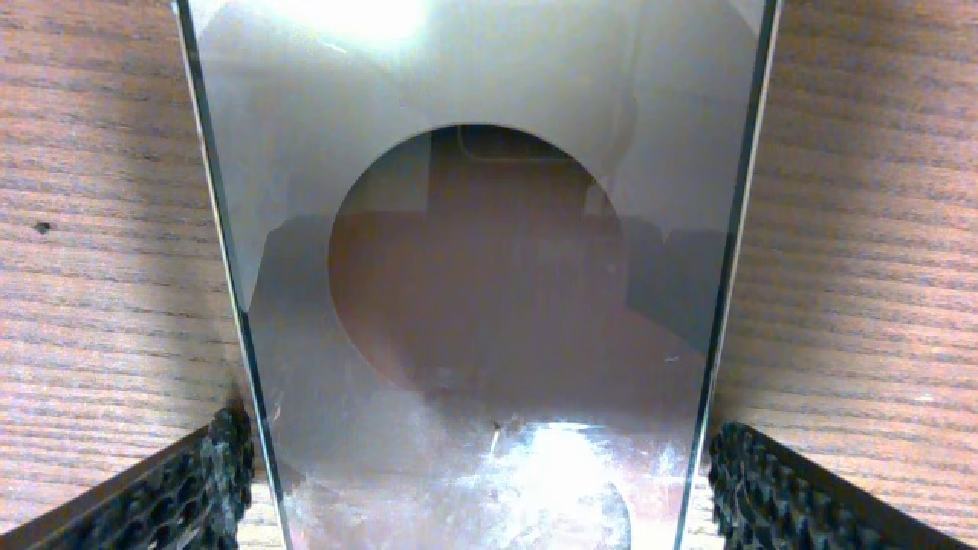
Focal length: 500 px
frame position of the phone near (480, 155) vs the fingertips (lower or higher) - higher
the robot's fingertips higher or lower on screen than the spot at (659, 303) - lower
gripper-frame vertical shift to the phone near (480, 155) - up 6 cm
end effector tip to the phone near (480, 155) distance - 6 cm
